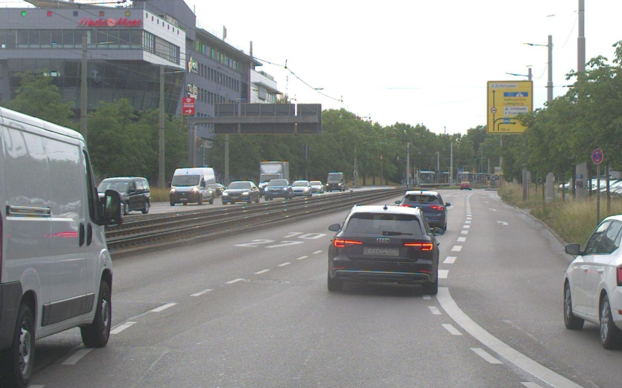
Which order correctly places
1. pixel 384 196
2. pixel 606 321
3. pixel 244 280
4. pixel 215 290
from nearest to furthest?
pixel 606 321 < pixel 384 196 < pixel 215 290 < pixel 244 280

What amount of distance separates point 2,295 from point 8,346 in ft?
1.42

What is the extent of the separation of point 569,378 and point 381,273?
9298 millimetres

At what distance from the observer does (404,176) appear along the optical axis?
75.5 ft

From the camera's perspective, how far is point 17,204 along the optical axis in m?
11.0

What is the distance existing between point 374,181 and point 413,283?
5.46 feet

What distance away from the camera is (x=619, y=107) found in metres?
42.4

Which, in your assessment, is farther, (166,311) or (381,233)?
(381,233)

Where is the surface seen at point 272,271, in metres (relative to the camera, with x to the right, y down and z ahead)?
(-0.80, 1.61, 31.39)

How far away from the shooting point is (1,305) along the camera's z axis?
33.9 feet

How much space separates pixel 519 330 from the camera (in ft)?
63.2

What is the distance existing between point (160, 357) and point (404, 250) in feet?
27.9

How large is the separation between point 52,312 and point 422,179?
37.6 ft

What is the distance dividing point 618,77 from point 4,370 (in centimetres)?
3401

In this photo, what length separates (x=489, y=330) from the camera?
62.9ft

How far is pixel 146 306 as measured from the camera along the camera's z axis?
21.8 meters

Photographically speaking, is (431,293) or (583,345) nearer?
(583,345)

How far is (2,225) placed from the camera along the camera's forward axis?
1058cm

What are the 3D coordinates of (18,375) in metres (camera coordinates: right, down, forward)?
(-2.15, 1.32, 11.14)

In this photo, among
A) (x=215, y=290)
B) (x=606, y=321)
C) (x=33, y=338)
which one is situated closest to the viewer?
(x=33, y=338)

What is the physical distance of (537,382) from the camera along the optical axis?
44.2ft

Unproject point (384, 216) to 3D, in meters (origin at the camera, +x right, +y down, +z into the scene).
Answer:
(1.13, 0.34, 23.19)

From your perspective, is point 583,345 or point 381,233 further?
point 381,233
